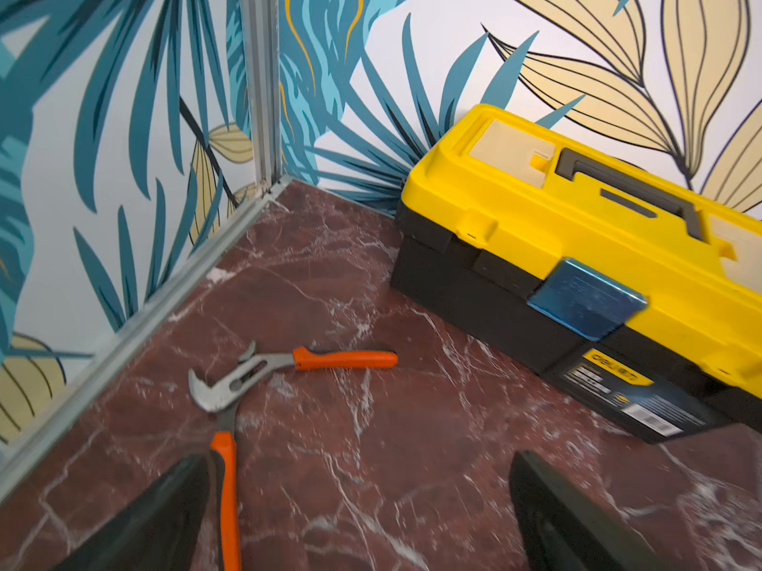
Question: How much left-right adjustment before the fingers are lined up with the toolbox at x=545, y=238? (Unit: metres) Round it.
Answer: 0.15 m right.

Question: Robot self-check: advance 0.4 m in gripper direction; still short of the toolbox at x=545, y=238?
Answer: No.

